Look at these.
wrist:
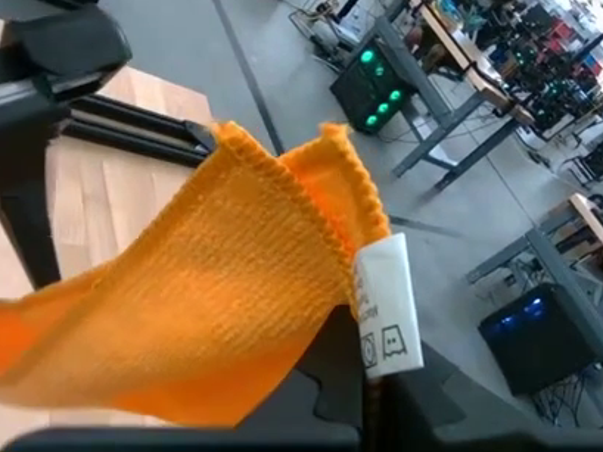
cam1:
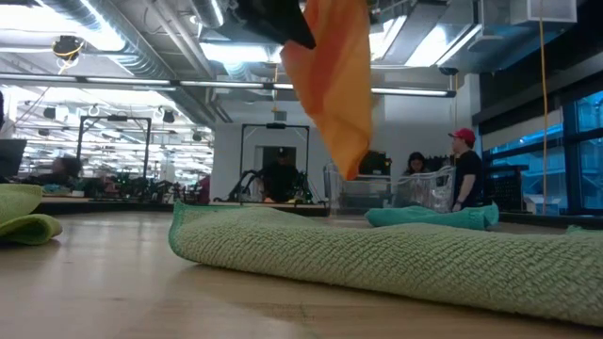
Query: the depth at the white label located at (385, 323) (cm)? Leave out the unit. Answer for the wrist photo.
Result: 8.1
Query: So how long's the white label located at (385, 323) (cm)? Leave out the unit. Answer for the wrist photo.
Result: 2.2
